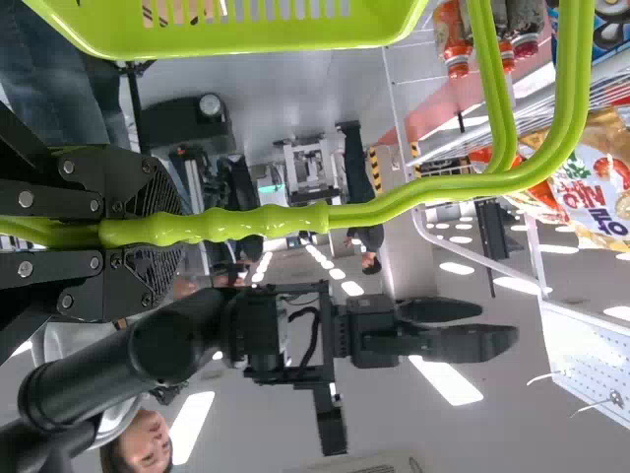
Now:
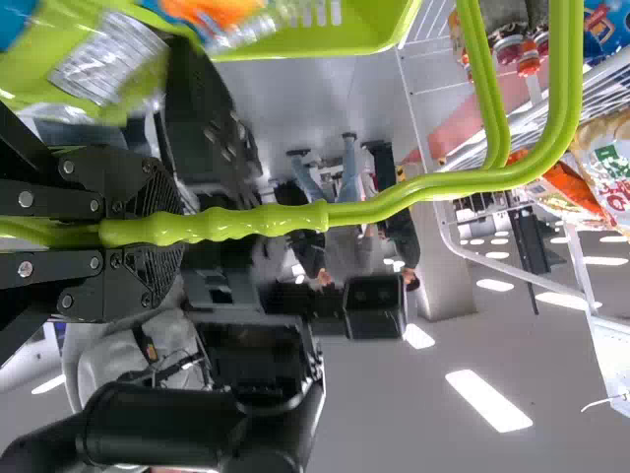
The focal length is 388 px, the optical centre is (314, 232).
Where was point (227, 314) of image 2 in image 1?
moved
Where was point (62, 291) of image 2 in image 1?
on the gripper
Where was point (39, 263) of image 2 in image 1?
on the gripper
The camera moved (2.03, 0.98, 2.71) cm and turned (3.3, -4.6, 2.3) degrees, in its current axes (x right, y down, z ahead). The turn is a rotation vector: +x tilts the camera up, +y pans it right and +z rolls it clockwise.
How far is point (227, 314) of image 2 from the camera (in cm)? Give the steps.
Match in image 1: it moved, so can't triangulate
Depth ≈ 26.7 cm
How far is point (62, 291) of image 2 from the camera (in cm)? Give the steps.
Match in image 1: it moves with the camera, so can't triangulate
Depth ≈ 13.1 cm
